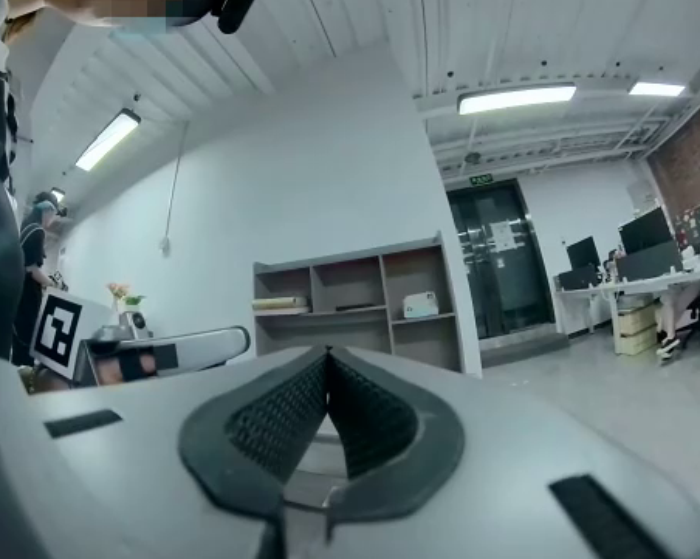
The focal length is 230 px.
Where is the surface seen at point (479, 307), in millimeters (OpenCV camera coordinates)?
(1974, 474, 3413)

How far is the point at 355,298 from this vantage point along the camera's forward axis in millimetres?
1102

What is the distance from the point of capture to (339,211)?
3.819 ft

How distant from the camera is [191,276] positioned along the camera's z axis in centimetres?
139.8

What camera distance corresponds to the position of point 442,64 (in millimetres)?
1436

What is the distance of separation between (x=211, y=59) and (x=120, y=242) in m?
1.973

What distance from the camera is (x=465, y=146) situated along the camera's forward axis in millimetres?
2387

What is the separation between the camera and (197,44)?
0.948m

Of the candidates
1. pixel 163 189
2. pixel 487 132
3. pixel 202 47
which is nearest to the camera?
pixel 202 47

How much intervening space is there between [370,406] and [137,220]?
264.3cm

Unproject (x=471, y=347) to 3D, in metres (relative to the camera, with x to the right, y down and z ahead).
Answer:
(0.521, 0.305, 0.964)

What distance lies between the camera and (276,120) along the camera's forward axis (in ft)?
4.401

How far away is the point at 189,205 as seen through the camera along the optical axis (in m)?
1.478

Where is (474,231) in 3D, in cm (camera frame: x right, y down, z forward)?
(202.2, -71.4, 349.3)

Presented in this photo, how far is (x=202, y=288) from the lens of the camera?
4.473ft

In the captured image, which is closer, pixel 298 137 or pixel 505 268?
pixel 298 137

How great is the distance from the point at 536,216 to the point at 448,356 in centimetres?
355.4

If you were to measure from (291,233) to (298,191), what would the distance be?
0.825ft

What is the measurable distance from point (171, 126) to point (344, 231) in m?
2.232

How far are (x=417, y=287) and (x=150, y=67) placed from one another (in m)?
2.489

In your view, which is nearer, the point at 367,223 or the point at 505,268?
the point at 367,223

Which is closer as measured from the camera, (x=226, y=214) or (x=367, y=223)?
(x=367, y=223)

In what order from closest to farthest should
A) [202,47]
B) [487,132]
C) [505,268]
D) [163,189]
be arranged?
[202,47]
[163,189]
[487,132]
[505,268]
